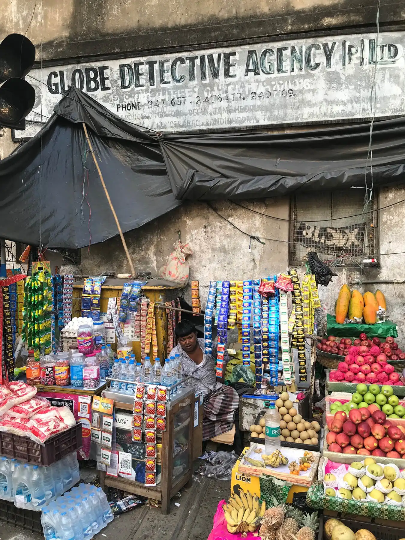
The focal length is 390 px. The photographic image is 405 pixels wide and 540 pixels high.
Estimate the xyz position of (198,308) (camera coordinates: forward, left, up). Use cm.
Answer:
(534, 5, -52)

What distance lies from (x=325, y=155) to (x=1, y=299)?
4.22 meters

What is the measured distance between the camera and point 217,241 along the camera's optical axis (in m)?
5.94

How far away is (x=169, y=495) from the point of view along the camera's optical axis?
139 inches

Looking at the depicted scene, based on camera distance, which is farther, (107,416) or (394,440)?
(107,416)

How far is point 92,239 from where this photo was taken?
5.61 meters

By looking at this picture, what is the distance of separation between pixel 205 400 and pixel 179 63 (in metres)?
4.81

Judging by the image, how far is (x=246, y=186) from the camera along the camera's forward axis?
5.16 meters

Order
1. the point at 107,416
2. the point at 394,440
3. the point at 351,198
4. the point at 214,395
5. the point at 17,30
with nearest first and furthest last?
the point at 394,440 < the point at 107,416 < the point at 214,395 < the point at 351,198 < the point at 17,30

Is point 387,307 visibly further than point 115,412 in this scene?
Yes

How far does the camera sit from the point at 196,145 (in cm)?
541

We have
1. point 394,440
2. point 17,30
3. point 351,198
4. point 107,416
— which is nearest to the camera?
point 394,440

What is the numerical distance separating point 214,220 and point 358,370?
293cm

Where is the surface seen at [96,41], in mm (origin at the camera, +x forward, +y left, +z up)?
(6285, 1698, 3643)

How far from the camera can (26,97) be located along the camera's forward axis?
4.08 m

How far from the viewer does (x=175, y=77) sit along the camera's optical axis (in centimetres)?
595

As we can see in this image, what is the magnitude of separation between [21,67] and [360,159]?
4.03m

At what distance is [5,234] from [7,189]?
25.6 inches

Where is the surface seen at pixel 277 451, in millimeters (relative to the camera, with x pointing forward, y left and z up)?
(3152, -597, -1455)

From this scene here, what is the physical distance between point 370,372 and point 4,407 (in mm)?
3552

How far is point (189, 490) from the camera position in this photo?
391 cm

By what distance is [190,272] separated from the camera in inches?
238
